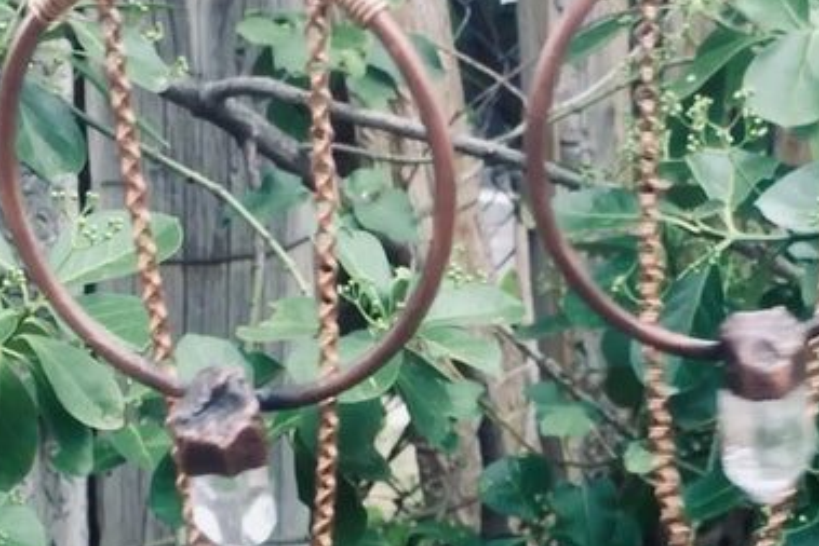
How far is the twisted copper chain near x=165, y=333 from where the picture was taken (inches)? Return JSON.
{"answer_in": 14.1}
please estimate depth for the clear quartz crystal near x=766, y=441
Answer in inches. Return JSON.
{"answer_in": 13.6}
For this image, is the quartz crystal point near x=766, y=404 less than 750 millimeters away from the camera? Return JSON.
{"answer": true}
